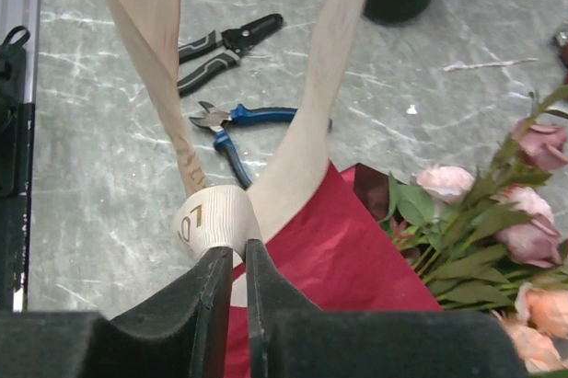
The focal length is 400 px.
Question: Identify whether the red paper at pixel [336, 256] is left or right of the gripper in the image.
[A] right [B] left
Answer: A

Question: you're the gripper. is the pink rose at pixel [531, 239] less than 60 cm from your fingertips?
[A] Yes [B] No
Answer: A

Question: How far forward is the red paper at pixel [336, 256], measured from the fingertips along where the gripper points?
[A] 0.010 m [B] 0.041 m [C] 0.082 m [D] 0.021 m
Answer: C

